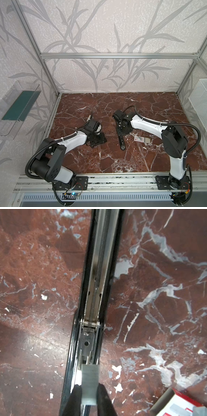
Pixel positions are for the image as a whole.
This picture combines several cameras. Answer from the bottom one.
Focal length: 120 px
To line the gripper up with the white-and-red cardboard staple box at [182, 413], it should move 10.7 cm right and 6.1 cm down.
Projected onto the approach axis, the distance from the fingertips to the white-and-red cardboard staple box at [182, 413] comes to 1.5 cm.
